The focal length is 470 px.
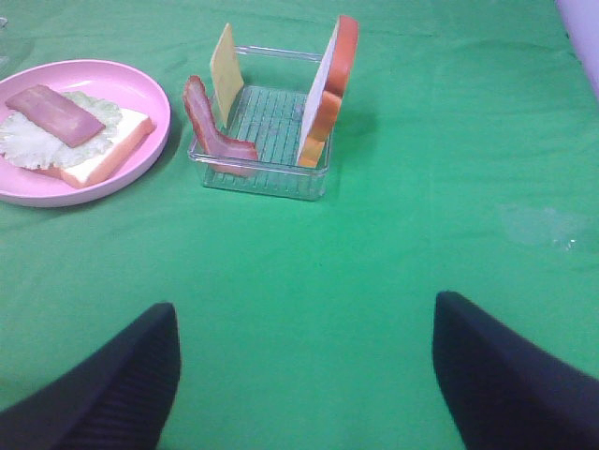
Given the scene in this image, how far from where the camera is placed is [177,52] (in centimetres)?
61.5

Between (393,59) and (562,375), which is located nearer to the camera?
(562,375)

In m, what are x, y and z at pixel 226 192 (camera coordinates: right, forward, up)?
(-0.073, 0.466, 0.016)

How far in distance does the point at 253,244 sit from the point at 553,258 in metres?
0.277

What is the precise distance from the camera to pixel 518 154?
0.525m

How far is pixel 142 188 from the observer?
46.2cm

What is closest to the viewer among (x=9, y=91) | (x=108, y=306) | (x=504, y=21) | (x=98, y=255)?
(x=108, y=306)

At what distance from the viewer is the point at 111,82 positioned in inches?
21.52

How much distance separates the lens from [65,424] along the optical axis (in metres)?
0.068

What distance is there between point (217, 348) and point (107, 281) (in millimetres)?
113

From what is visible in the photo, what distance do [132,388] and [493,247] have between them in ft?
1.344

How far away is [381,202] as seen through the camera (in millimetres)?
470

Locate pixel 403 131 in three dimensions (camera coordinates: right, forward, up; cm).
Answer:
(12.0, 54.0, 8.8)

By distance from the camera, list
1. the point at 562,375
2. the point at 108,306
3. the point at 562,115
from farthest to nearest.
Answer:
the point at 562,115 → the point at 108,306 → the point at 562,375

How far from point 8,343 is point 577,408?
1.300 ft

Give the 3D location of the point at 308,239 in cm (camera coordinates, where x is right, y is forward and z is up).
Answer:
(0.8, 43.4, -2.9)

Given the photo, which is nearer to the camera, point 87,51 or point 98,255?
point 98,255

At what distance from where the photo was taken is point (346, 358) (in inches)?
14.31

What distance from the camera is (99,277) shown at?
397mm

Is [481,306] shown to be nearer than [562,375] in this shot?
No

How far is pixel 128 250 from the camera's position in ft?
1.365

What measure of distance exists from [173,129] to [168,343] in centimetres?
44.1

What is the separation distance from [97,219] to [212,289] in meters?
0.133
